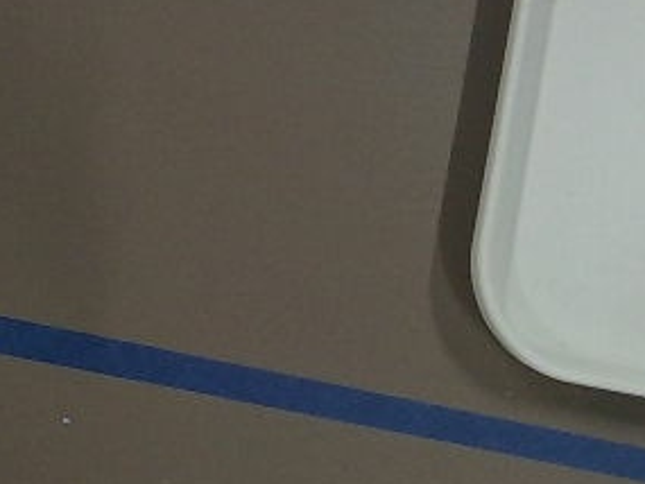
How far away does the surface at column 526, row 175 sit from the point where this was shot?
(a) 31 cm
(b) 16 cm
a
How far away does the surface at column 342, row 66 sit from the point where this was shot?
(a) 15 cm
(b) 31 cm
b
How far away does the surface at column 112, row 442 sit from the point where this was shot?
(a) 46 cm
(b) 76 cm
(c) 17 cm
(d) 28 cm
d
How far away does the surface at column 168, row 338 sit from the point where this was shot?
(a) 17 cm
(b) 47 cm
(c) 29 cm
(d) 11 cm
c
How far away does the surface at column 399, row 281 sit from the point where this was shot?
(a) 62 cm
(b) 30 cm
b
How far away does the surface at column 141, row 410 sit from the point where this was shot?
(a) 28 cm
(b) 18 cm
a
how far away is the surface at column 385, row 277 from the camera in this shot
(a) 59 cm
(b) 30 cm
b
